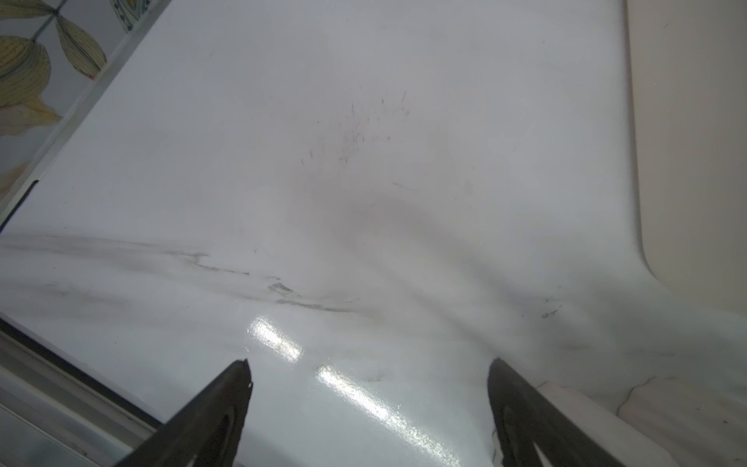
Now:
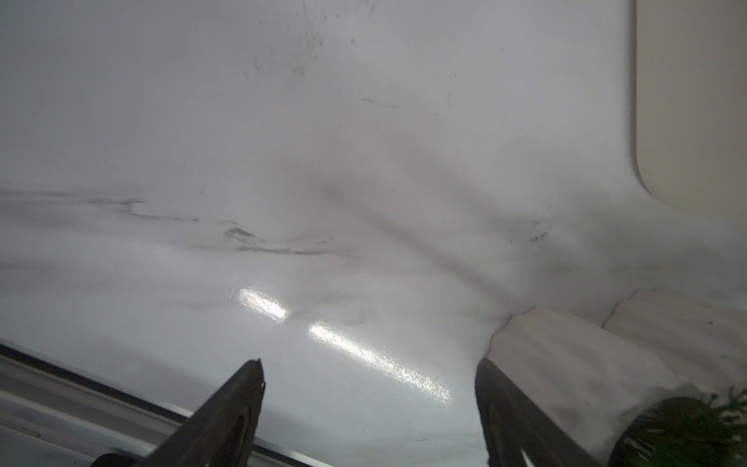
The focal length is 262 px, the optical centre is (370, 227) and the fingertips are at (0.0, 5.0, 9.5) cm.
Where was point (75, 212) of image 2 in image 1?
[155, 260]
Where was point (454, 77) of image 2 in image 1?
[472, 170]
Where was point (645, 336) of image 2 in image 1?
[660, 429]
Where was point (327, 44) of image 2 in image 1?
[368, 139]
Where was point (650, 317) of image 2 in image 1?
[665, 409]
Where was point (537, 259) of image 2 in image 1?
[548, 335]
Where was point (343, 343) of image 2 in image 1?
[360, 399]
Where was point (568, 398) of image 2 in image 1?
out of view
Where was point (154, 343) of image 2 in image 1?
[196, 379]
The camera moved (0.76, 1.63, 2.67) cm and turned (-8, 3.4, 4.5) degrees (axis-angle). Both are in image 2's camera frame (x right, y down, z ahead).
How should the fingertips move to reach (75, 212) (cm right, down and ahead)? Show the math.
Match in image 1: (155, 260)
Lens distortion: small
Without the rotation = (155, 260) rotated by (8, -3.4, -4.5) degrees = (133, 242)
Parallax in x = 133 - 75 = 58 px
Pixels from centre = 133 - 370 = -237 px
Depth = (focal length * move right - pixels from centre * move ahead) / parallax = (262 * 0.76 - (-237) * 2.67) / 58 = (199.12 - (-632.79)) / 58 = 831.91 / 58 = 14.3 cm
Right of the camera = (x - centre x) * depth / focal length = (75 - 370) * 14.3 / 262 = -16.1 cm
Down from the camera = (y - centre y) * depth / focal length = (212 - 227) * 14.3 / 262 = -0.8 cm
From the fingertips = (right, down, depth) - fingertips = (-16.1, -0.8, 14.3) - (0.0, 5.0, 9.5) = (-16.1, -5.8, 4.8) cm
Would the fingertips close on that exact spot? no
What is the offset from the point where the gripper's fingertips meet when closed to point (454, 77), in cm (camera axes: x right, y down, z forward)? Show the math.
Match in image 1: (472, 170)
Lens distortion: small, but non-square pixels can throw off triangulation
Depth ≈ 17.0 cm
Right of the camera ≈ 5.5 cm
Down from the camera ≈ -9.1 cm
From the fingertips = (right, down, depth) - fingertips = (5.5, -9.1, 17.0) - (0.0, 5.0, 9.5) = (5.5, -14.1, 7.5) cm
Would the fingertips close on that exact spot? no
